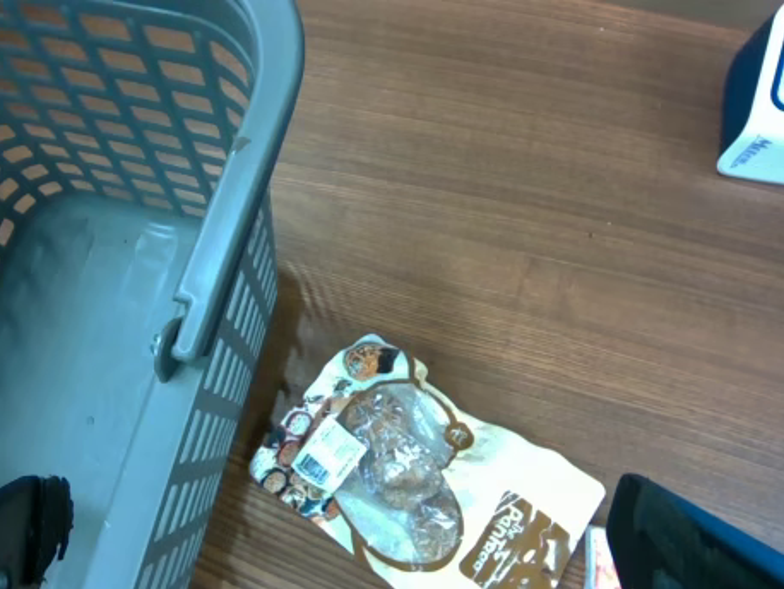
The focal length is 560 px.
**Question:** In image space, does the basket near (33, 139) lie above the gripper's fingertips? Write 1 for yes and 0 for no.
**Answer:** 1.

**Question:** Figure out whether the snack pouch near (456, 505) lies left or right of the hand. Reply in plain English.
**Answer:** For alignment with the snack pouch near (456, 505), the direction of travel is right.

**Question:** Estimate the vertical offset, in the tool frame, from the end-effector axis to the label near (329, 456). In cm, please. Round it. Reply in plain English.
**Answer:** In gripper coordinates, the vertical correction needed to align with the label near (329, 456) is 21 centimeters down.

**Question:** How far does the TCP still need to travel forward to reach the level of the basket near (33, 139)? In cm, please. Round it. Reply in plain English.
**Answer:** Looking down the gripper's axis, the fingertips are behind the basket near (33, 139) by 35 centimeters.

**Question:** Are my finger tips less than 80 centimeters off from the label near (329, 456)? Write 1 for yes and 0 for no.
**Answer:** 1

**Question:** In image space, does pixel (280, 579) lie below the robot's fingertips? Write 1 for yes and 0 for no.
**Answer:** 1.

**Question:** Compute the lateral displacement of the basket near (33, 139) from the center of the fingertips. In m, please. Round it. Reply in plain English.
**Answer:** Lining my fingers up with the basket near (33, 139) takes a sideways move of 0.22 meters left.

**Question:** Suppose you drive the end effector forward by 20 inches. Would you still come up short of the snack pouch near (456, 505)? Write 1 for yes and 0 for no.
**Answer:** 0

